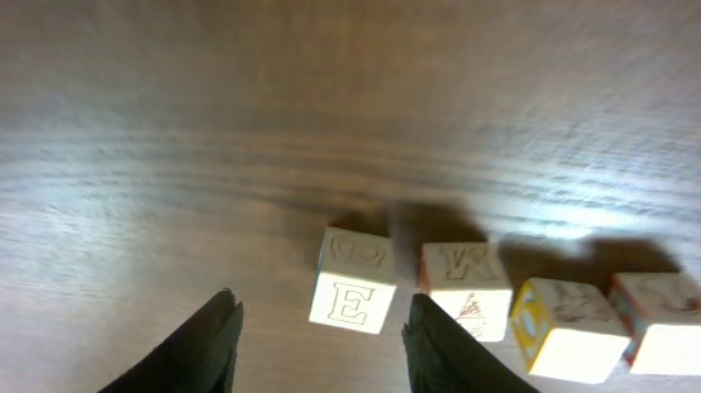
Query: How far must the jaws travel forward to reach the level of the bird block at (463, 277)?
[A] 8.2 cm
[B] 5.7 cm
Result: B
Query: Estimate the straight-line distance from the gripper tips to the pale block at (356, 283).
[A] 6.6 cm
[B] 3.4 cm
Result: A
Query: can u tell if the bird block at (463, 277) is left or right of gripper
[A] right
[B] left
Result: A
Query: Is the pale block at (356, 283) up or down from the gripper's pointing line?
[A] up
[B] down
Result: B
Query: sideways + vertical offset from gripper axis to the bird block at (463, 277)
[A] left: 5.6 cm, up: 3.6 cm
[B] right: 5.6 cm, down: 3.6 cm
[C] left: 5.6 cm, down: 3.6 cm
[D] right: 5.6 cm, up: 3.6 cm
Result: B
